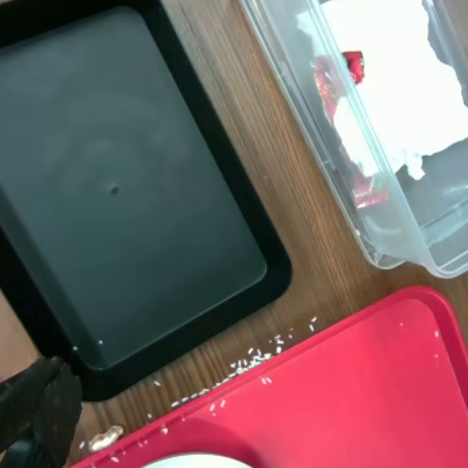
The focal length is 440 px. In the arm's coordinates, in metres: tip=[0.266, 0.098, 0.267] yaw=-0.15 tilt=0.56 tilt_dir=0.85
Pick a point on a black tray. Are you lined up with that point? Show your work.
Black tray: at (42, 95)
Going straight down, the gripper lands at: (177, 267)
Offset right in the picture ≈ -0.102 m
Offset up in the picture ≈ 0.130 m
Picture right, in the arm's axes = (cos(yaw), sin(yaw)) = (cos(-0.15), sin(-0.15)) = (0.989, -0.149)
Picture up, in the arm's axes = (-sin(yaw), cos(yaw)) = (0.149, 0.989)
Move = offset right × picture right + offset up × picture up = -0.102 × (0.989, -0.149) + 0.130 × (0.149, 0.989) = (-0.082, 0.144) m
New position = tip + move = (0.266, 0.098) + (-0.082, 0.144) = (0.184, 0.242) m
Length of the move = √((-0.082)² + 0.144²) = 0.166 m
Lined up (within 0.02 m)? 0.166 ≥ 0.02, so no
